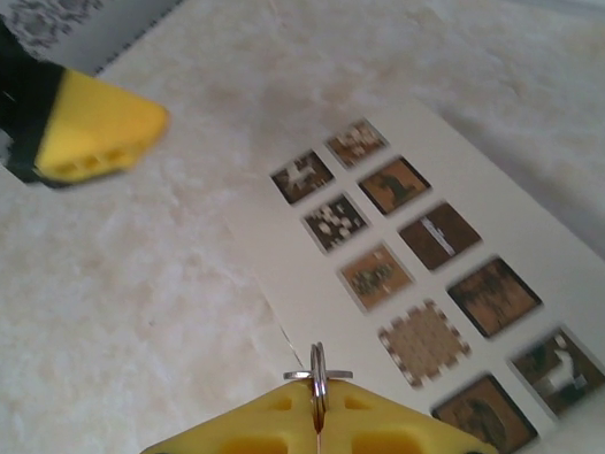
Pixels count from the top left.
Question: Find which of the surface at (120, 217) and the surface at (338, 418) lies farther from the camera.
Answer: The surface at (120, 217).

Question: distance from camera to the surface at (535, 127) in millimeters?
Answer: ~408 millimeters.

Question: how far the surface at (535, 127) from the surface at (15, 335)
Use millimeters.
Answer: ~538 millimeters.

